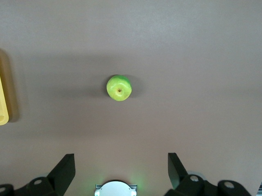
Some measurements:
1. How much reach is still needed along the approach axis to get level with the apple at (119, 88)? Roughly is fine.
approx. 13 in
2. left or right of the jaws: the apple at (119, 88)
left
